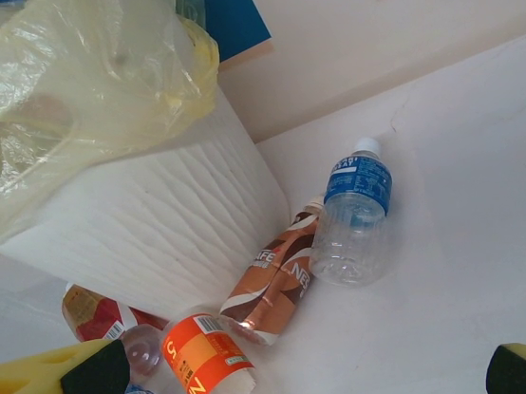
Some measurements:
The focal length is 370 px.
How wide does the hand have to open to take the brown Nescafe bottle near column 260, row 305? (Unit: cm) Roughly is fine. About 6 cm
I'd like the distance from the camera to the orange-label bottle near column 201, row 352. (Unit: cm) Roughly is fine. About 32 cm
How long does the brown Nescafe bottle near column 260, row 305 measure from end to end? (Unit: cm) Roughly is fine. About 13 cm
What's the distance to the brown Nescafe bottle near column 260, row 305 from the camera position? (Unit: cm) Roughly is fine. About 33 cm
